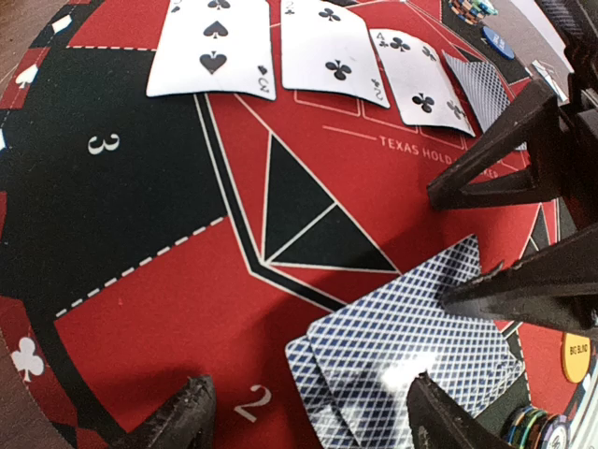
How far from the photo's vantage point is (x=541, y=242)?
180 mm

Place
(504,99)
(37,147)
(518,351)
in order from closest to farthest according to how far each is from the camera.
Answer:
(37,147) < (518,351) < (504,99)

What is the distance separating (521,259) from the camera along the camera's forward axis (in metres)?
0.088

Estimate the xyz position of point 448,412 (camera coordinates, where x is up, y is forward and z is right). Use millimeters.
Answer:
(-46, 67, 36)

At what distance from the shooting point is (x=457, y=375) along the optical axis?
0.351 feet

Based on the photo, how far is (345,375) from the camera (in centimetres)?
9.6

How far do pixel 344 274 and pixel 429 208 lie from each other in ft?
0.199

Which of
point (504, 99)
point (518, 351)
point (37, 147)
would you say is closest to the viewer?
point (37, 147)

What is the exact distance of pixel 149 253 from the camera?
10.3 cm

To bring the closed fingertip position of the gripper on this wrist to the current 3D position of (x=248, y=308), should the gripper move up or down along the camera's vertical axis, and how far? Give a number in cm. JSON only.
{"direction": "up", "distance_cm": 2.6}

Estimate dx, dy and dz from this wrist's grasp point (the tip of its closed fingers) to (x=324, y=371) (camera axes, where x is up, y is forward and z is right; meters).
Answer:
(0.008, 0.001, 0.004)

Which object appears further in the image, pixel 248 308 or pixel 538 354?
pixel 538 354

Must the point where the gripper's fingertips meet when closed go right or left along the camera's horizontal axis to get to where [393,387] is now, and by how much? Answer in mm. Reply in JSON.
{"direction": "right", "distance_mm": 30}

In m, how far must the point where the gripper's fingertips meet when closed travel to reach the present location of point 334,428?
0.015

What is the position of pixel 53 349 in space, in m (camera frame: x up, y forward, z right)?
(-0.040, 0.081, -0.089)

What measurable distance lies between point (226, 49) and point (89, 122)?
0.073 metres

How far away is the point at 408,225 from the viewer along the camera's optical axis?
0.142 m

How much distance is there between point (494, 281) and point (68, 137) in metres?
0.175

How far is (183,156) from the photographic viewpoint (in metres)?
0.117

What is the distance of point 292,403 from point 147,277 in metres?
0.069

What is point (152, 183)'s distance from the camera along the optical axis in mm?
110

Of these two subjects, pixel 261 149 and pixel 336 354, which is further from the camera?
pixel 261 149

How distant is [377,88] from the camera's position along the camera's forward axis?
0.163 meters

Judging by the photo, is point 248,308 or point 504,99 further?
point 504,99

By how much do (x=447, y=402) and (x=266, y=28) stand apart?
189 millimetres

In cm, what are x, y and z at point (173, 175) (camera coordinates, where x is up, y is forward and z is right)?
(2.3, 11.4, -5.2)

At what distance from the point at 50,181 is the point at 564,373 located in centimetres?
31.2
